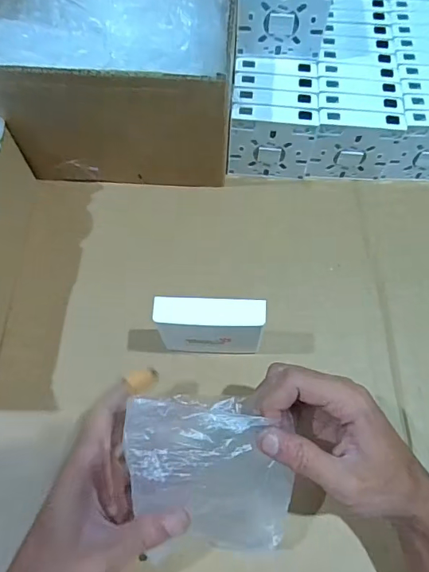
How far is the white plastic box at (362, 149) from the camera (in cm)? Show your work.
Edges: (312, 143), (406, 143)
Actual size ~ 10.0 cm
Apparent size = 406 - 312 = 94 px
Focal length ~ 450 px
Distance from the camera = focal length * actual size / apparent size = 450 * 10.0 / 94 = 47.9 cm
